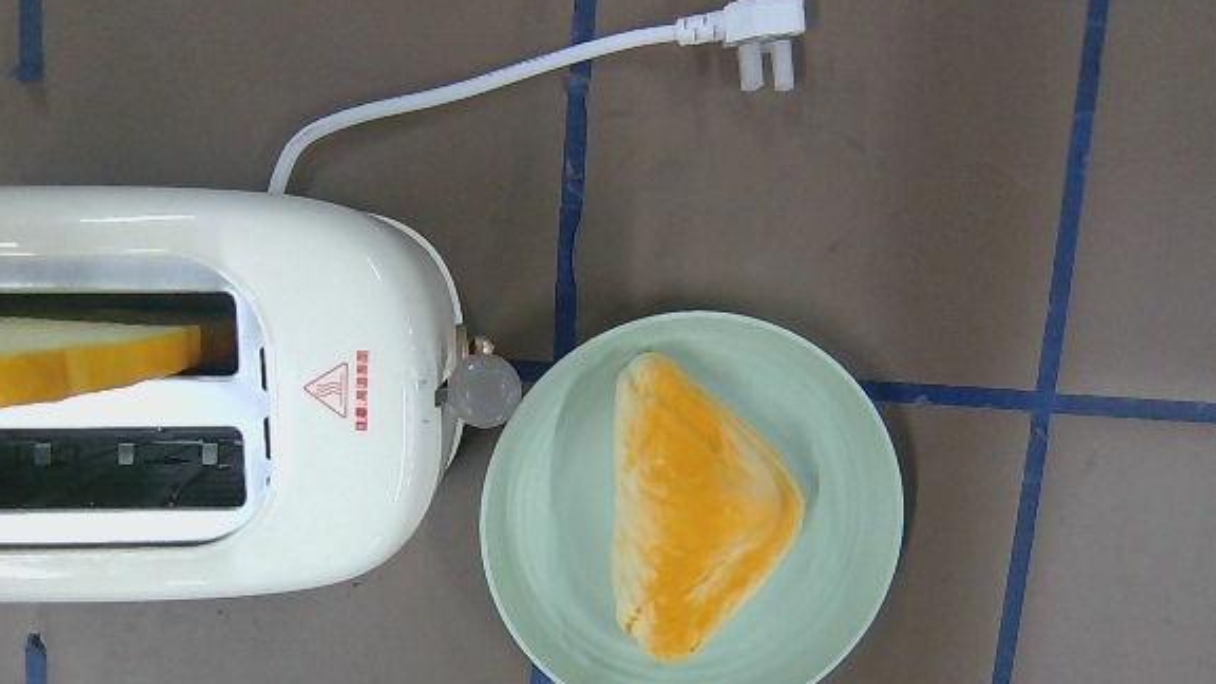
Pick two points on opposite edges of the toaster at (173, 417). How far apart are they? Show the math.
Actual size: about 12.8 cm
Edge pixels: (173, 191), (173, 598)
Size in the image = 598 - 191 = 407 px
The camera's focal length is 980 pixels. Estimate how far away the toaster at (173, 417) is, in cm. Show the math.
Depth = focal length * actual size / size in the image = 980 * 12.8 / 407 = 30.8 cm
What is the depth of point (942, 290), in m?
0.47
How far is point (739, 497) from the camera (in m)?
0.43
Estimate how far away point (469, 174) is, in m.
0.45
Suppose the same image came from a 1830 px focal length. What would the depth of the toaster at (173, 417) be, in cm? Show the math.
Depth = focal length * actual size / size in the image = 1830 * 12.8 / 407 = 57.6 cm
